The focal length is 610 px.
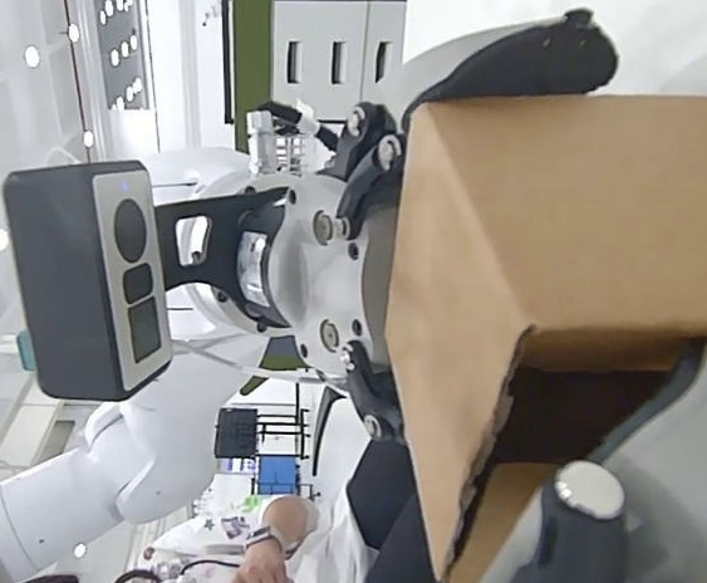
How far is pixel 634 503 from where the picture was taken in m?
0.081

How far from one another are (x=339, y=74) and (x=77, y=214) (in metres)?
1.481

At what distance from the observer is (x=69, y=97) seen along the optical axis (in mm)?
6928

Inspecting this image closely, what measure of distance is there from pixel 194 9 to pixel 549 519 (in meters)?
7.515

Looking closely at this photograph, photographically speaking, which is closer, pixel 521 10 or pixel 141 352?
pixel 141 352

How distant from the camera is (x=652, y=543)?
7.9 centimetres

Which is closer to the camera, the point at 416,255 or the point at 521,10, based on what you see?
the point at 416,255

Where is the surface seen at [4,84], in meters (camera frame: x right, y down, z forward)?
(-3.672, -2.205, 5.877)

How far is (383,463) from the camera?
0.843 metres

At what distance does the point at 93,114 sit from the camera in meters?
7.186

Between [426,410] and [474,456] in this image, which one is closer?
[474,456]

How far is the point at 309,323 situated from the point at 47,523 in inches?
16.44

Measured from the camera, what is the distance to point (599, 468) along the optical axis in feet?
0.271

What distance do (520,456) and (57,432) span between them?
650.0 cm

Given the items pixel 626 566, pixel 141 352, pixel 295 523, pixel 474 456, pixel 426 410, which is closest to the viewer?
pixel 626 566

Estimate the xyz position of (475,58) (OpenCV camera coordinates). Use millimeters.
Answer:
(29, -58, 151)

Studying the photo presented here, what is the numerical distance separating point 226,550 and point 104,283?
897 millimetres

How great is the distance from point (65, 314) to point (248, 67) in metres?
0.732

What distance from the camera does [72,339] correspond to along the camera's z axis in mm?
173

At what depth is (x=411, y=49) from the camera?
47.9 centimetres

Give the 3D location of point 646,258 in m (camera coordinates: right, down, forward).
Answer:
(0.049, -0.006, 0.105)

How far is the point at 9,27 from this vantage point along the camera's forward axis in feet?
19.402

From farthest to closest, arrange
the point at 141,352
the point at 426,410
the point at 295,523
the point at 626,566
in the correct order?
the point at 295,523, the point at 141,352, the point at 426,410, the point at 626,566
